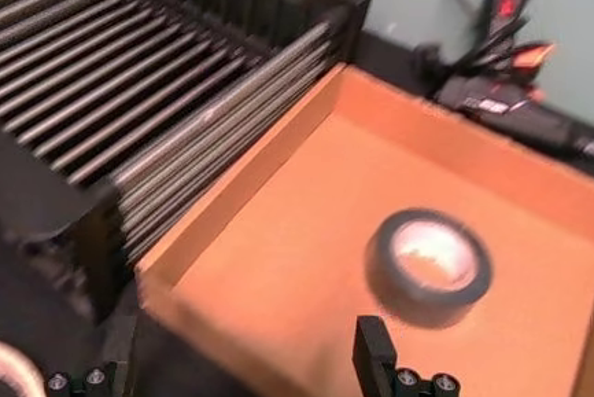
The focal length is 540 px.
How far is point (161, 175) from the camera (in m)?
0.253
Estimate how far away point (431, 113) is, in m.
0.339
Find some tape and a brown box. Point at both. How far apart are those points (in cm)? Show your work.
Tape: at (431, 268), depth ≈ 30.0 cm
Brown box: at (257, 278), depth ≈ 29.0 cm
Difference in the image plane ≈ 9.8 cm
Depth difference = 30.0 - 29.0 = 1.0 cm
Distance = √(difference in the image plane² + depth difference²) = √(9.8² + 1.0²) = 9.9 cm
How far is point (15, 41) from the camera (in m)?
0.401
